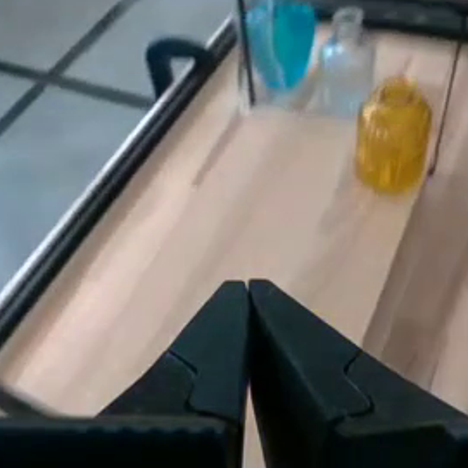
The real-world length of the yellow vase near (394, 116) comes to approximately 3.9 inches.
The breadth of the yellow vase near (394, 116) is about 2.4 inches.
